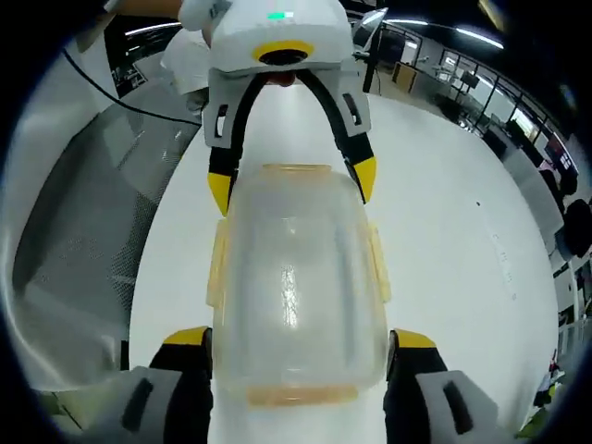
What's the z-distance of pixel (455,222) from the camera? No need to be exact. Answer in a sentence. The camera is separated from pixel (455,222) by 0.24 m.
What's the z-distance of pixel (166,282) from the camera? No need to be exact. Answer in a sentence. The camera is separated from pixel (166,282) by 0.18 m.
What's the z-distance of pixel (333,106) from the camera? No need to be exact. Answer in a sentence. The camera is separated from pixel (333,106) by 0.12 m.
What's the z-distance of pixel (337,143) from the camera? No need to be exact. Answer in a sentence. The camera is separated from pixel (337,143) by 0.14 m.
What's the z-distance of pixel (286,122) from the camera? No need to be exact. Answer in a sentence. The camera is separated from pixel (286,122) by 0.34 m.
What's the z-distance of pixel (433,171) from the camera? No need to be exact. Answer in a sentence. The camera is separated from pixel (433,171) by 0.30 m.
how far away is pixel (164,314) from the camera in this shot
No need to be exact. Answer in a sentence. The camera is separated from pixel (164,314) by 0.16 m.
